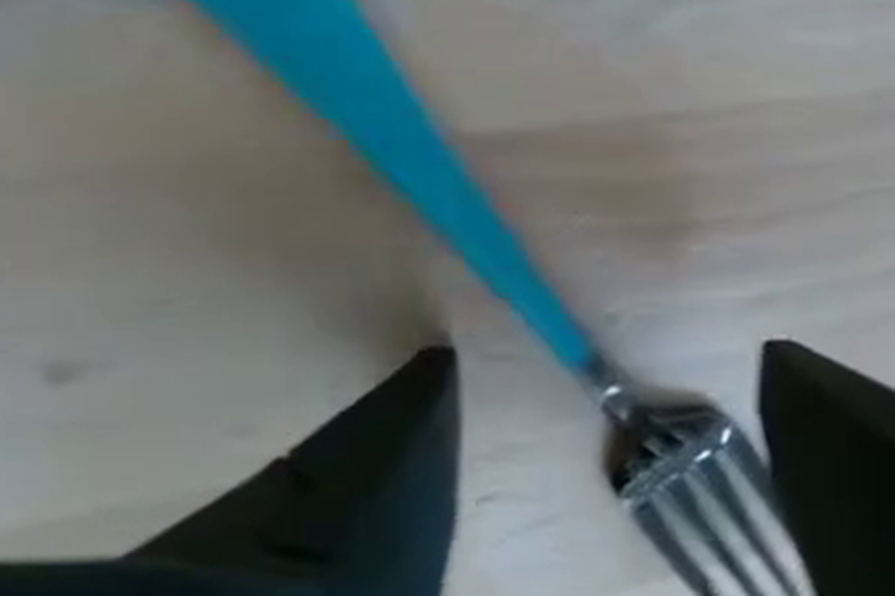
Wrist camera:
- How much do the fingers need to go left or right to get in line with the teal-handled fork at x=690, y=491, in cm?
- Around 1.5 centimetres to the right.
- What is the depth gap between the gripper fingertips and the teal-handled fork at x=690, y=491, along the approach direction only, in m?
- Something like 0.010 metres.
